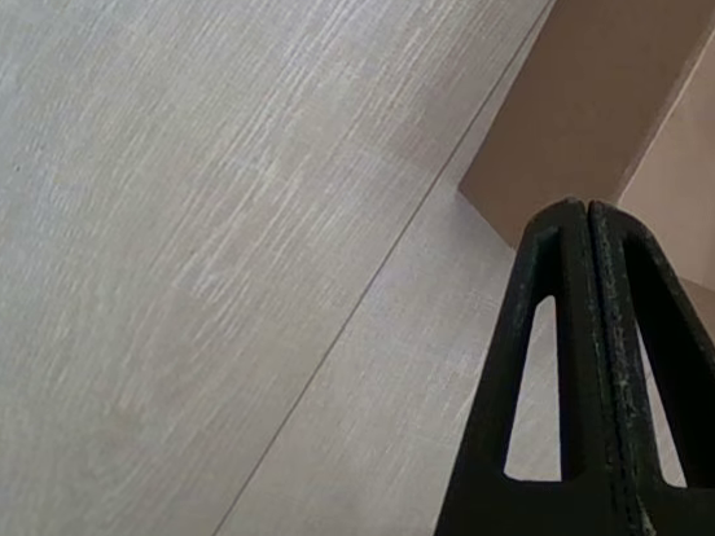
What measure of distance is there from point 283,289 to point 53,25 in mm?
145

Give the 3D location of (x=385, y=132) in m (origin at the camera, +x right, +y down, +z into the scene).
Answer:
(0.014, -0.062, 0.389)

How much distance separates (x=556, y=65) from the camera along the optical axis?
36.8 cm

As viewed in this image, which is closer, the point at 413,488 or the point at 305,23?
the point at 305,23

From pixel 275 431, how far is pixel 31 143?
0.177m

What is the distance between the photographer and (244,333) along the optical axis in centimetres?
41.2

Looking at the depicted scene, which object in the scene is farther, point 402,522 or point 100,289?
point 402,522

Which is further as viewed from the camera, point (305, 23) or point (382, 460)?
point (382, 460)

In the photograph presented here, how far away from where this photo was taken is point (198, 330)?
0.406 meters

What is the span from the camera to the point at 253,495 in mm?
450

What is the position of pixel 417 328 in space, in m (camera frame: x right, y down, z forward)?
(0.032, 0.031, 0.435)

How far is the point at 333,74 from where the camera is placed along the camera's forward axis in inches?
14.67

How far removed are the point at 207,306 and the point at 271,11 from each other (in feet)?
0.442

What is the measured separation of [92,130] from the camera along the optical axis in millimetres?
359

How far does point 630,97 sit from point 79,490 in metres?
0.308

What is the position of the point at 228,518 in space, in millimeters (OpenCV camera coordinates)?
(-64, 129, 453)

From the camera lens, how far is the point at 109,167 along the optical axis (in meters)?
0.367

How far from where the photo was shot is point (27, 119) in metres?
0.352

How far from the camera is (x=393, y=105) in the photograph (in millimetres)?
384

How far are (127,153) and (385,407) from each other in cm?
18.2
